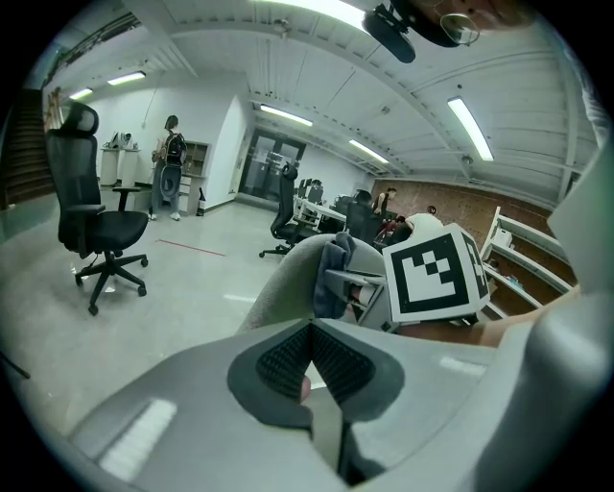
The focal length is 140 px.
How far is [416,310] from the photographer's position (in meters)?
0.09

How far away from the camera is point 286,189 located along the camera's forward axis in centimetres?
144.7

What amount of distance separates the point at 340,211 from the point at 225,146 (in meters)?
2.78

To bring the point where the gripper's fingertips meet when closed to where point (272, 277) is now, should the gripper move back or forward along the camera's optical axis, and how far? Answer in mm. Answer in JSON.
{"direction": "forward", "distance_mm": 108}

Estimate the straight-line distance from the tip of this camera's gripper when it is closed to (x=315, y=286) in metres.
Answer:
0.14

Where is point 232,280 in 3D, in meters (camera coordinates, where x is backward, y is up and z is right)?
(-1.168, -0.291, -0.663)

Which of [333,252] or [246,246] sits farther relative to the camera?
[246,246]

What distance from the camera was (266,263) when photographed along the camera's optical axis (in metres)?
1.60

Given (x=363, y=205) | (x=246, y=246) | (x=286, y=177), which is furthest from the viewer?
(x=246, y=246)

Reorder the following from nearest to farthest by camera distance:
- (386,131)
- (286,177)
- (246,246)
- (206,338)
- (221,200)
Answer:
(206,338) < (286,177) < (246,246) < (386,131) < (221,200)

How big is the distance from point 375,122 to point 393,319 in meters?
3.68

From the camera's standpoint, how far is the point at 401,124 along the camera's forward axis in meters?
1.99

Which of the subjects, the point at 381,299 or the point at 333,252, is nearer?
the point at 381,299

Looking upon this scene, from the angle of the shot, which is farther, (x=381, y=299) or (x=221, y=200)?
(x=221, y=200)

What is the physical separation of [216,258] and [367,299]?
5.205 feet

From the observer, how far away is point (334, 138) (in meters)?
3.62

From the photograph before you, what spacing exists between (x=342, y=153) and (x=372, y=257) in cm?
499.3

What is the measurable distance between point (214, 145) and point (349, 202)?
252.6cm

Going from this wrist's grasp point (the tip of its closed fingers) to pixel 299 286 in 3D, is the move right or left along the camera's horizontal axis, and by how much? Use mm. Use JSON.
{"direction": "left", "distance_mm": 22}

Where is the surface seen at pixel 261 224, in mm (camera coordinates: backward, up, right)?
(-2930, 468, -985)

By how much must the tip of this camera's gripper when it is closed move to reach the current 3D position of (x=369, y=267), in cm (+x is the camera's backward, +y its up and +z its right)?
(-19.2, 0.8, 12.6)

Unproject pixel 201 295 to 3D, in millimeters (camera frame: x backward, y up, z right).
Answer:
(-891, -355, -777)

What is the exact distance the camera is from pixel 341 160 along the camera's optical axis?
4310mm

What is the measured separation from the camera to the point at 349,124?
2754 mm

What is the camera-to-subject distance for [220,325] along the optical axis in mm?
753

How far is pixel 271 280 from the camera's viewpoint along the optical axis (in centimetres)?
21.6

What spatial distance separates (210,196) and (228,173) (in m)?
1.05
